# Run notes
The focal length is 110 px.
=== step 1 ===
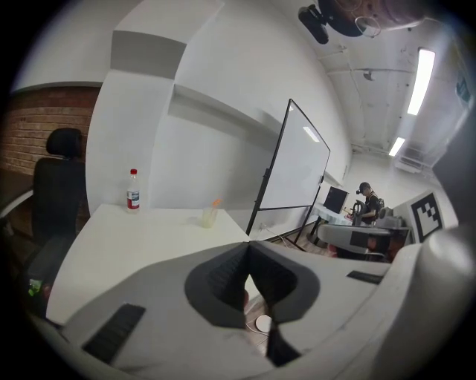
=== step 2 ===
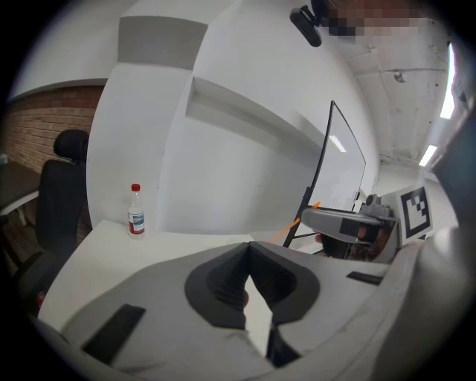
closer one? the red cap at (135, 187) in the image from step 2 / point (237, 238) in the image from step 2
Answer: the red cap at (135, 187) in the image from step 2
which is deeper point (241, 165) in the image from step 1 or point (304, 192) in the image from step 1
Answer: point (304, 192) in the image from step 1
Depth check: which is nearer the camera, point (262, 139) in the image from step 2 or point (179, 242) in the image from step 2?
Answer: point (179, 242) in the image from step 2
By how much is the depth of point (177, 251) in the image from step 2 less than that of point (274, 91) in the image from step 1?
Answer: 0.361 metres
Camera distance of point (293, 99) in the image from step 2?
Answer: approx. 0.524 metres
